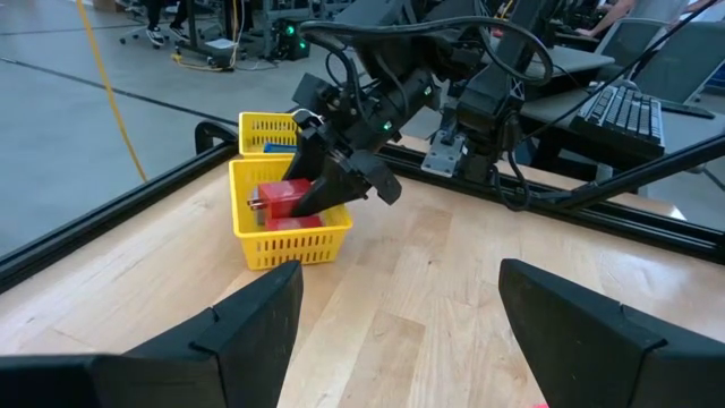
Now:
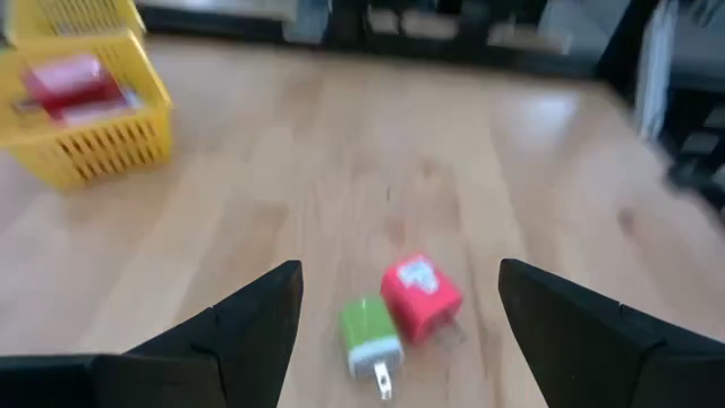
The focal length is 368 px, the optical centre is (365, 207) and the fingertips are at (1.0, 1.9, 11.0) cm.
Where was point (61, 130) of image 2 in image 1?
[277, 232]
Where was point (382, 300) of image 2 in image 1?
out of view
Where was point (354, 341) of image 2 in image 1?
out of view
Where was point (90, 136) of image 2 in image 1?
[291, 238]
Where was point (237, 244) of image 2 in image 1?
[384, 350]
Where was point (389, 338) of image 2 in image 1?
out of view
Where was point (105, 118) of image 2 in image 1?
[304, 228]
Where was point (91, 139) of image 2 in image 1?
[291, 241]
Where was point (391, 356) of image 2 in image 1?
out of view
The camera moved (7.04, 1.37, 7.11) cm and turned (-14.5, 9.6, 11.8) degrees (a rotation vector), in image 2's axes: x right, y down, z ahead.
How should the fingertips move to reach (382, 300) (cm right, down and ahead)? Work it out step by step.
In image 1: out of view, so can't triangulate
Estimated depth ≈ 21.2 cm
Right of the camera = (x - centre x) × depth / focal length = (382 - 365) × 21.2 / 368 = 1.0 cm
Down from the camera = (y - centre y) × depth / focal length = (300 - 207) × 21.2 / 368 = 5.4 cm
From the fingertips = (right, down, depth) - fingertips = (1.0, 5.4, 21.2) - (1.0, 1.9, 11.0) = (0.0, 3.5, 10.2) cm
Between the fingers? no
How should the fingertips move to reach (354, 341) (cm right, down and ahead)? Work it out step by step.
In image 1: out of view, so can't triangulate
Estimated depth ≈ 19.4 cm
Right of the camera = (x - centre x) × depth / focal length = (354 - 365) × 19.4 / 368 = -0.6 cm
Down from the camera = (y - centre y) × depth / focal length = (341 - 207) × 19.4 / 368 = 7.1 cm
From the fingertips = (right, down, depth) - fingertips = (-0.6, 7.1, 19.4) - (1.0, 1.9, 11.0) = (-1.6, 5.2, 8.4) cm
Between the fingers? no
